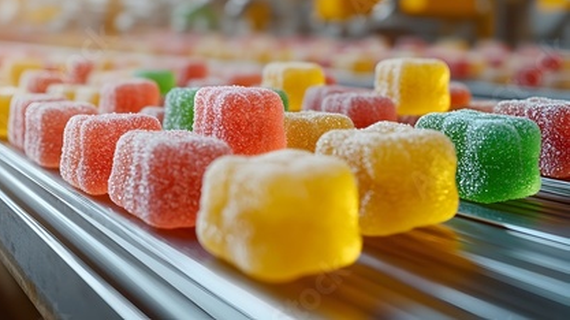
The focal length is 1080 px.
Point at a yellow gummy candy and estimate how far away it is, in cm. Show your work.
Position in the image: (280, 214)
Opposite edges: (200, 207), (357, 220)
Apparent size = sqrt((357 - 200)^2 + (220 - 207)^2) = 158 px
Actual size: about 2.5 cm
Depth = focal length * actual size / apparent size = 1080 * 2.5 / 158 = 17.1 cm
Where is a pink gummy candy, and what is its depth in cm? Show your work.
Position in the image: (163, 175)
Opposite edges: (115, 203), (222, 141)
Apparent size = sqrt((222 - 115)^2 + (203 - 141)^2) = 124 px
Actual size: about 2.2 cm
Depth = focal length * actual size / apparent size = 1080 * 2.2 / 124 = 19.2 cm
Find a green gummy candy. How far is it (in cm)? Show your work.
Position in the image: (491, 153)
Opposite edges: (428, 114), (539, 188)
Apparent size = sqrt((539 - 428)^2 + (188 - 114)^2) = 133 px
Actual size: about 2.7 cm
Depth = focal length * actual size / apparent size = 1080 * 2.7 / 133 = 21.9 cm
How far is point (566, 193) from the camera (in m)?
0.225
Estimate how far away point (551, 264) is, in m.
0.187
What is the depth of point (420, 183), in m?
0.193
